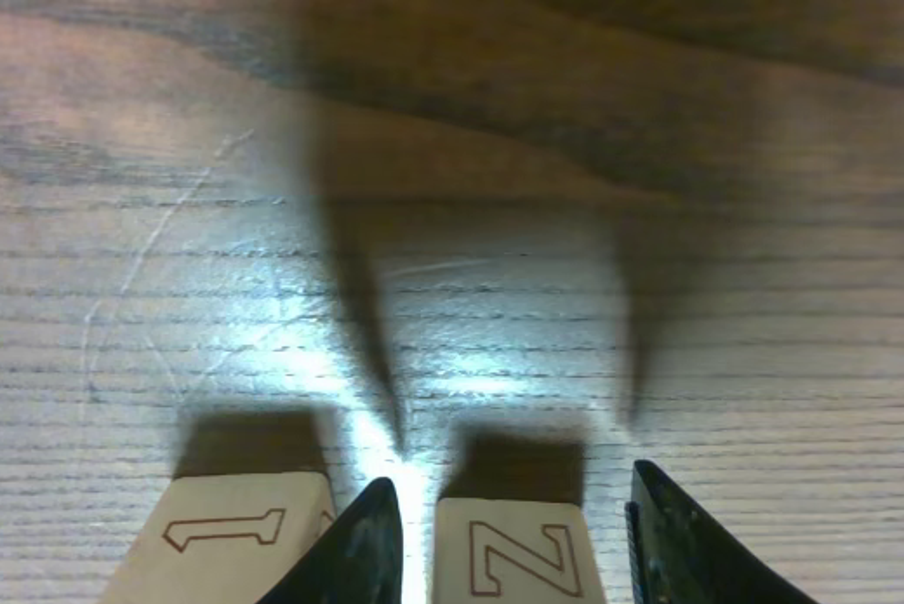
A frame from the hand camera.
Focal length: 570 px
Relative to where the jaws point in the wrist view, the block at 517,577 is 10 mm down.
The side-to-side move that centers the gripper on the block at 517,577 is 3 mm right.
